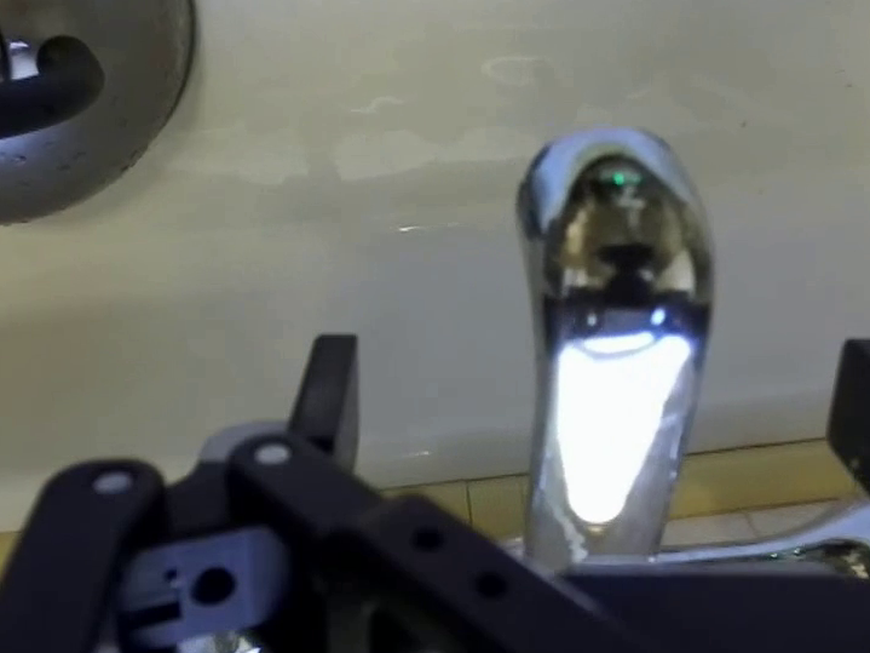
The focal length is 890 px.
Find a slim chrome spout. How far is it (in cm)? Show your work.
Position in the image: (612, 344)
Endpoints: (536, 350), (705, 347)
Size in the image = √((705 − 536)² + (350 − 347)²) = 169 px
Real size ≈ 2.7 cm
Depth = focal length × real size ÷ size in the image = 890 × 2.7 ÷ 169 = 14.2 cm
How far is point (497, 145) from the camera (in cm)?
50.8
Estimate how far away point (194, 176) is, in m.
0.510
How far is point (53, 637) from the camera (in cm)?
8.3
